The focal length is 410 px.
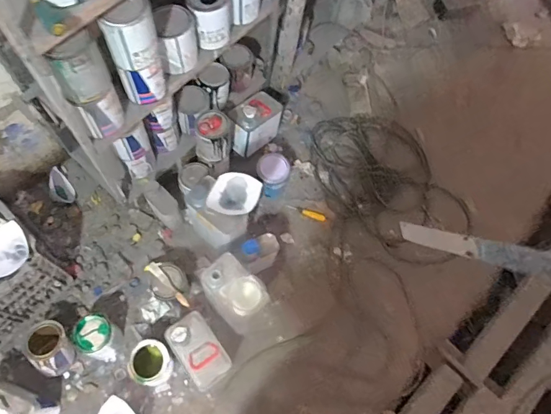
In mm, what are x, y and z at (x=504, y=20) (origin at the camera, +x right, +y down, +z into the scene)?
(953, -794, 1826)

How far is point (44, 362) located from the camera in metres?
1.040

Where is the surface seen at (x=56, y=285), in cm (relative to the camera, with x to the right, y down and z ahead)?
(-65.8, 23.4, 115.5)

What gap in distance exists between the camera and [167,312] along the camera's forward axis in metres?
1.226

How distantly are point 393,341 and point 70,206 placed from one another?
1.140 m

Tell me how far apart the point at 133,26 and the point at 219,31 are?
12.46 inches

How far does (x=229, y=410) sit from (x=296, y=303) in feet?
1.266

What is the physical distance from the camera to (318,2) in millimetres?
1590

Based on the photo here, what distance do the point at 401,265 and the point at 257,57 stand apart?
0.866 metres

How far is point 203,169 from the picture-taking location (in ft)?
4.238

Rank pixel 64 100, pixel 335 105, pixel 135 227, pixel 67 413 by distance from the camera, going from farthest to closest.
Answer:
pixel 335 105 → pixel 135 227 → pixel 67 413 → pixel 64 100

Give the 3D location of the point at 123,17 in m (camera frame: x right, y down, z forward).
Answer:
(-0.304, -0.381, 0.760)

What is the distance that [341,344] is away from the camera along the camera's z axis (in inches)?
50.09

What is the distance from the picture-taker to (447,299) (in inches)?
52.98

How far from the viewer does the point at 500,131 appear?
1.736 m

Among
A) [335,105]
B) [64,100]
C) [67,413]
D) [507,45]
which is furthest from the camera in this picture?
[507,45]

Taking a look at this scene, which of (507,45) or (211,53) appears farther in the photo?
(507,45)

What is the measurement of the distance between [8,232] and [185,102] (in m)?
0.626

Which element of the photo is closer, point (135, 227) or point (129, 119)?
point (129, 119)

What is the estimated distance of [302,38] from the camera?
149.9cm

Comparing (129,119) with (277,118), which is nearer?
(129,119)

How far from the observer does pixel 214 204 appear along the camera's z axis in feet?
3.241

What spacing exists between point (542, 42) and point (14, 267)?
211.4cm
